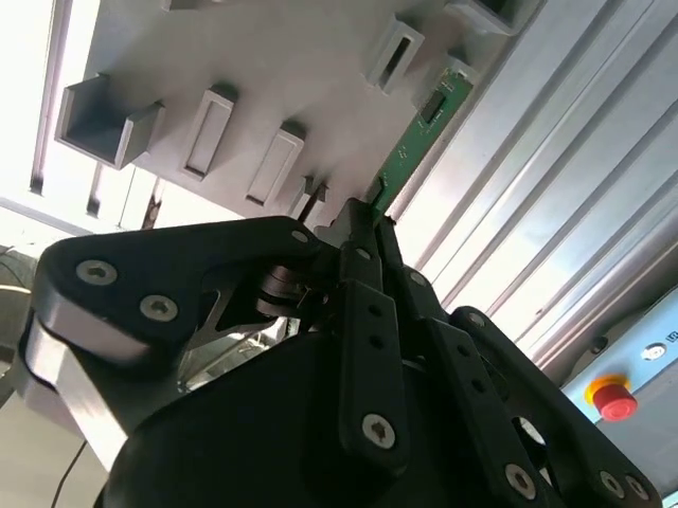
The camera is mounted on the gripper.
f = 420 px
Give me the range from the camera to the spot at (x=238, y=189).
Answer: 28.7 centimetres.
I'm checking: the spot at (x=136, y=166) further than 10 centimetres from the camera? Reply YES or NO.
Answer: YES.
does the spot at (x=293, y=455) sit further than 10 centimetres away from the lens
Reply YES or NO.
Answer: NO.
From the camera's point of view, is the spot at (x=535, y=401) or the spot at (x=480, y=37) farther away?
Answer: The spot at (x=480, y=37).
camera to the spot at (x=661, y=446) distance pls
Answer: 39.2 centimetres.
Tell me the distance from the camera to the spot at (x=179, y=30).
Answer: 23.7 centimetres.
